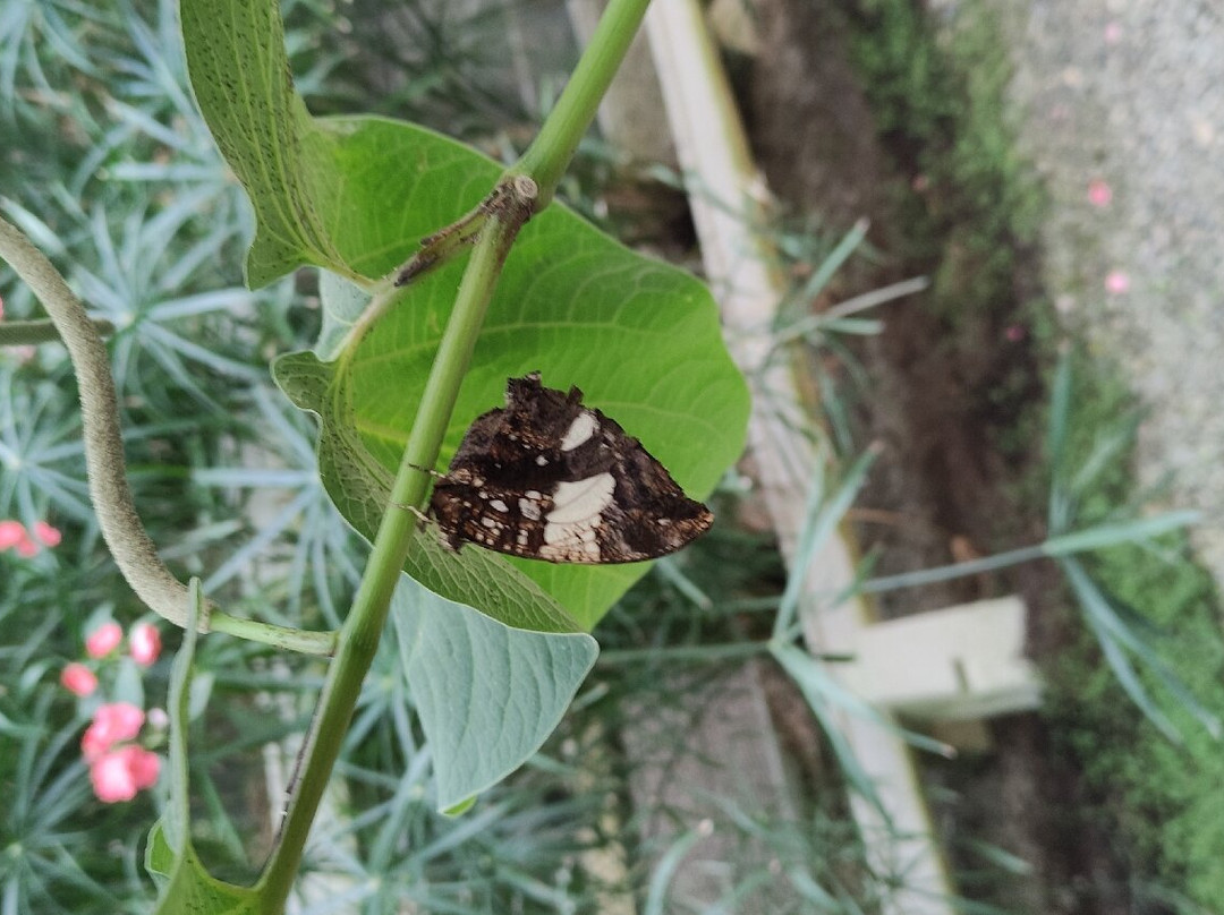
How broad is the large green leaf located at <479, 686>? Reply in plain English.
That'd be about 35 mm.
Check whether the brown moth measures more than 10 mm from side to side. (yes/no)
yes
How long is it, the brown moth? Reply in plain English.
36 mm, roughly.
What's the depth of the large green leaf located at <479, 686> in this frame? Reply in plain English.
I'd estimate 214 mm.
